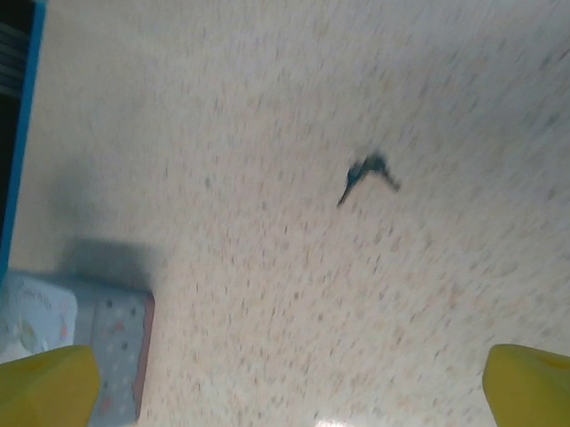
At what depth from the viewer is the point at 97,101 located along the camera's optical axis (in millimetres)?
501

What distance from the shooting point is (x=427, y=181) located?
22.9 cm

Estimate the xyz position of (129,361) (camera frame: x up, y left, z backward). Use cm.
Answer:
(-13.4, 13.9, -34.5)

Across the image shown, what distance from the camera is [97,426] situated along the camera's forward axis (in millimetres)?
323

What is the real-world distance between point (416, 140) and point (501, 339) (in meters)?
0.120

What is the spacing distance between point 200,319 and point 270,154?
0.489 ft

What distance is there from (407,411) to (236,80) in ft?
0.936

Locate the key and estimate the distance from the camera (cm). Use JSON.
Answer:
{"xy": [374, 164], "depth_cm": 25.1}

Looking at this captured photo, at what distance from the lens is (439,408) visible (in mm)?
206

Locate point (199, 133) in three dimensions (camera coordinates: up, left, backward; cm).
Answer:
(7.5, 8.0, -36.5)

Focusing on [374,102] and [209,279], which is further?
[209,279]

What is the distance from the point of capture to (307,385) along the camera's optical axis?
25.5 centimetres

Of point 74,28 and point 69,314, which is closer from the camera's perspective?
point 69,314

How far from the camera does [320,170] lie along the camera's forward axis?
27.6 centimetres

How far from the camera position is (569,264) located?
182 mm

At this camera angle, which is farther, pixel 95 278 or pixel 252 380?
pixel 95 278

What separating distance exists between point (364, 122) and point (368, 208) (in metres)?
0.058

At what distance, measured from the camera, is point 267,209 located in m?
0.300
